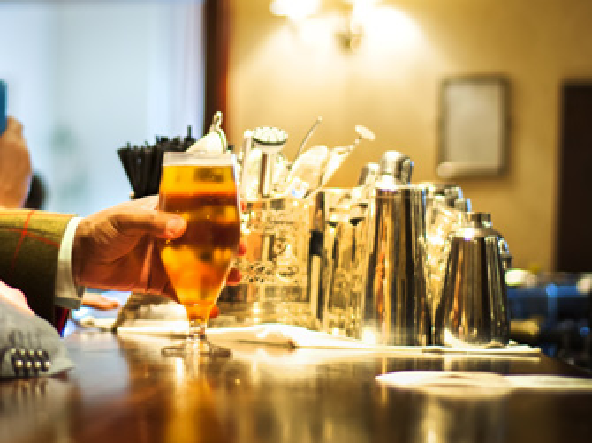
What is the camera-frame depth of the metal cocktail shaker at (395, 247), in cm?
184.8
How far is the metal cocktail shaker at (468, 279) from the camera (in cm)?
188.3
